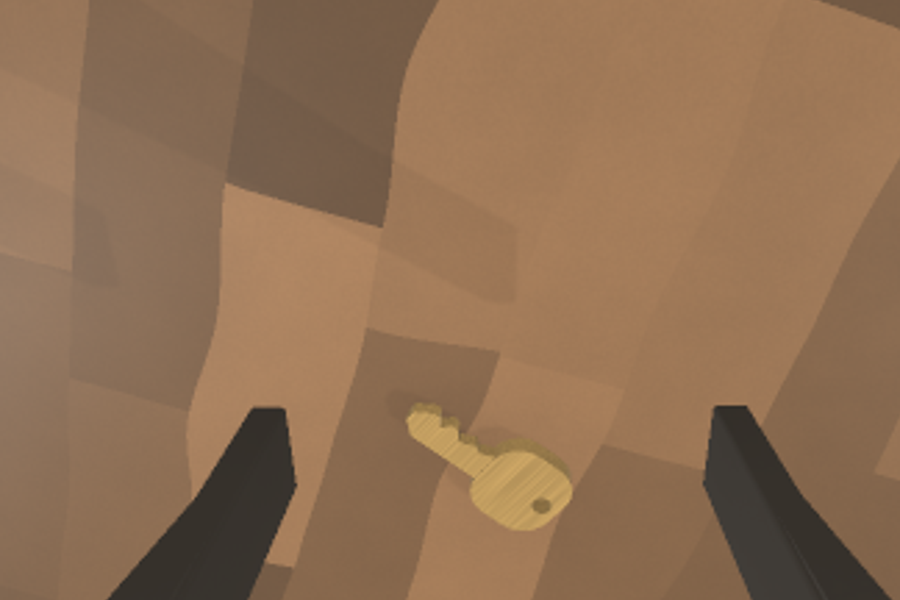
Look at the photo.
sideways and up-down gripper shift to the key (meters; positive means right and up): (-0.001, -0.024)
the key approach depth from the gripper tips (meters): 0.021
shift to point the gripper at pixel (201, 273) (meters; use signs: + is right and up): (-0.055, 0.017)
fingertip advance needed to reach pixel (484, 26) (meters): 0.024
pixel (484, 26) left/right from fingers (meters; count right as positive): -0.002
